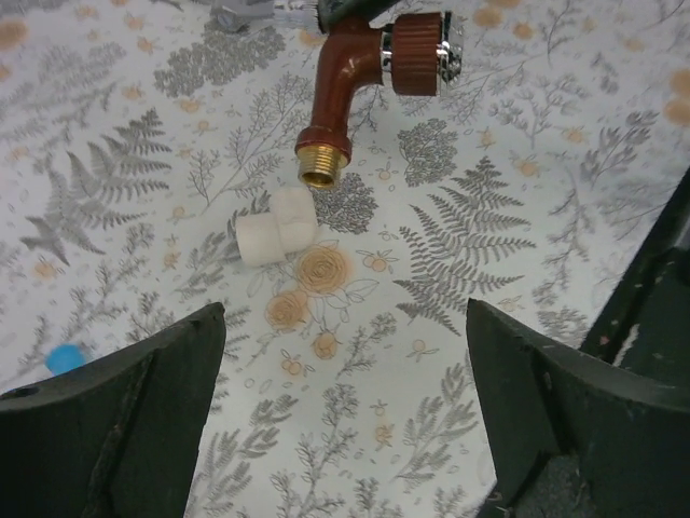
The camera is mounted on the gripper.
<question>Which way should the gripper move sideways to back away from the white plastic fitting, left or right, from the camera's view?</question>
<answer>right</answer>
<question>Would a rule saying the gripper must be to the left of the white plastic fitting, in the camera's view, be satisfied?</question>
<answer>no</answer>
